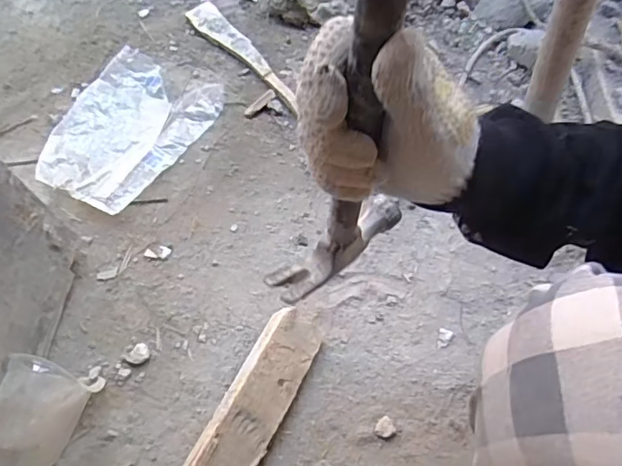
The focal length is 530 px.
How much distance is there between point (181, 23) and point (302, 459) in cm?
70.1

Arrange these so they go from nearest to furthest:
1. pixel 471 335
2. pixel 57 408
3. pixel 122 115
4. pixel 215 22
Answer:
pixel 57 408 → pixel 471 335 → pixel 122 115 → pixel 215 22

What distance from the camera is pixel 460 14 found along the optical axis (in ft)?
2.781

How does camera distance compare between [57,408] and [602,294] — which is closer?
[602,294]

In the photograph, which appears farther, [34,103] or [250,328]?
[34,103]

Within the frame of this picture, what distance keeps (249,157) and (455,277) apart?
31.5cm

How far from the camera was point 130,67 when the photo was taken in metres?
0.800

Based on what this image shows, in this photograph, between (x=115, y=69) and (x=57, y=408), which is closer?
(x=57, y=408)

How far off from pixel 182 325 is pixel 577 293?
0.478m

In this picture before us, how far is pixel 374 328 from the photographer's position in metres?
0.600

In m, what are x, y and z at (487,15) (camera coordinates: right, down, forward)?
(0.287, -0.354, 0.831)

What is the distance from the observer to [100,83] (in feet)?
2.563

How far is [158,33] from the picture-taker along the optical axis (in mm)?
871

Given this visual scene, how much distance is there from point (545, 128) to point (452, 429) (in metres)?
0.347

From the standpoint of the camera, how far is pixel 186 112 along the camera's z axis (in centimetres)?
75.6

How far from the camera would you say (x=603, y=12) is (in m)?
0.768

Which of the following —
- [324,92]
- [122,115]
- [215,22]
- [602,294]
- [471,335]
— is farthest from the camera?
[215,22]

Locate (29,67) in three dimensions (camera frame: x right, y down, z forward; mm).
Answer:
(-428, -256, 827)

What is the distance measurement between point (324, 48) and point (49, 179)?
568 millimetres

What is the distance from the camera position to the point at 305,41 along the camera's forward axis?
2.781ft

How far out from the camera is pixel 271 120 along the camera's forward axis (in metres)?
0.755

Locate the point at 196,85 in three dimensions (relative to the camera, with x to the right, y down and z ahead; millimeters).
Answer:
(-170, -224, 803)

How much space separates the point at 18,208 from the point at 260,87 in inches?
15.17
